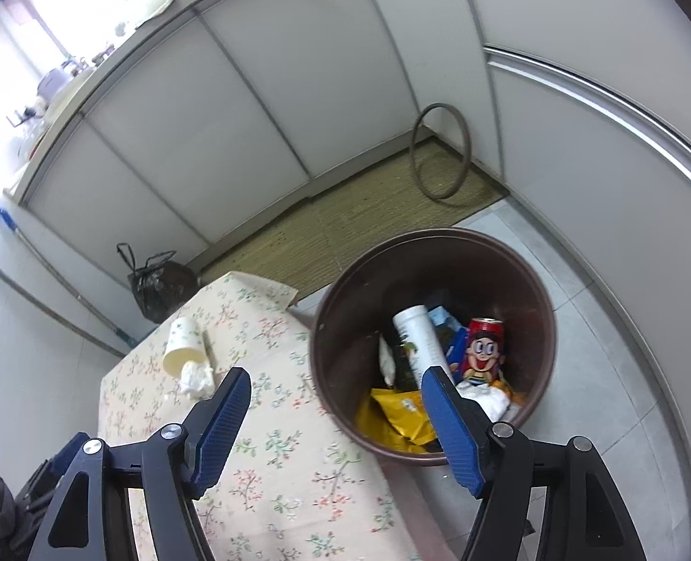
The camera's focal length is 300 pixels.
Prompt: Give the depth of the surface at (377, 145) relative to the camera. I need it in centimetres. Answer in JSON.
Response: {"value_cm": 86.6}

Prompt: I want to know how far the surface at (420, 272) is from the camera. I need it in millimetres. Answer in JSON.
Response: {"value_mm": 387}

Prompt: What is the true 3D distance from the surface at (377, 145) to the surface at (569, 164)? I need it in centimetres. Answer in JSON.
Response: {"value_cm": 62.3}

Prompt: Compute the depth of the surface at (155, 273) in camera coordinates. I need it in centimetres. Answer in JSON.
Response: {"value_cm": 76.2}

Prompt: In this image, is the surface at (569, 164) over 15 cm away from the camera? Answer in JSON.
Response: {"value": true}

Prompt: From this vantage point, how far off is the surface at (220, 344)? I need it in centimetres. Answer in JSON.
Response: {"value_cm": 42.2}

